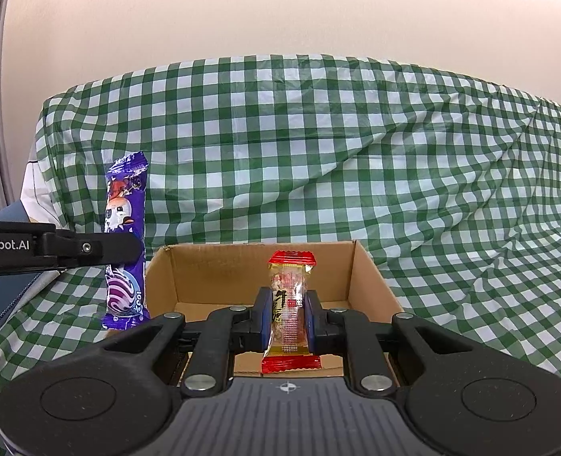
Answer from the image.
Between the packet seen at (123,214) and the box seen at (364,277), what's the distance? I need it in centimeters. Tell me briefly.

Roughly 30.7 cm in a straight line.

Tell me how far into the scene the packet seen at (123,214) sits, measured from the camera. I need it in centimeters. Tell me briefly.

Depth: 17.1 cm.

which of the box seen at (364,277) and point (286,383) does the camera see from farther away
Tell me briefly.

The box seen at (364,277), I'd say.

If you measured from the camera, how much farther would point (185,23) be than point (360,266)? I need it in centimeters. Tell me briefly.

The gap is 25.5 cm.

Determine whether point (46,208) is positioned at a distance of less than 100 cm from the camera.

yes

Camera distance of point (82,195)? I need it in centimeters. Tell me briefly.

Looks like 59.3 cm.

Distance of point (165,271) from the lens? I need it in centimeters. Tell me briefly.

It's roughly 40.3 cm from the lens.

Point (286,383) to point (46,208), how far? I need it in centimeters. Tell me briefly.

I get 70.6 cm.

